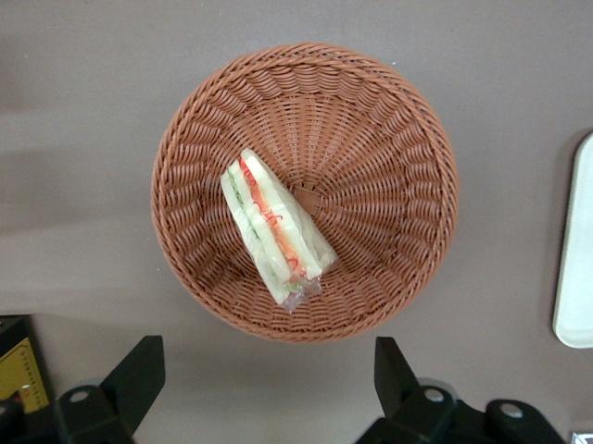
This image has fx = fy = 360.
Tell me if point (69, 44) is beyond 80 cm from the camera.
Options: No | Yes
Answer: No
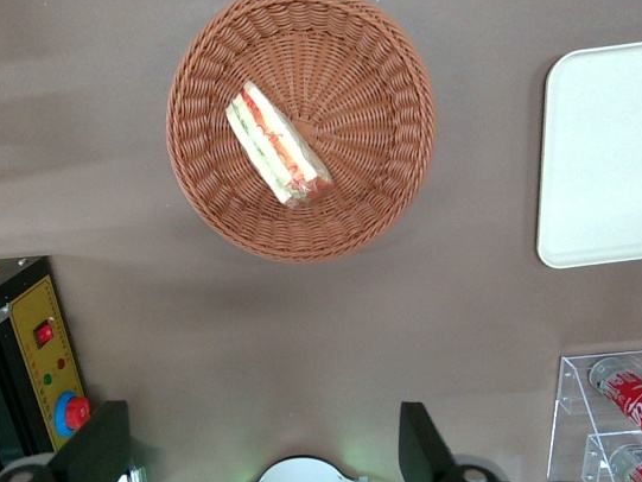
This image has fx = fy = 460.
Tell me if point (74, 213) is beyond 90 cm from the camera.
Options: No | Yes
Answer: No
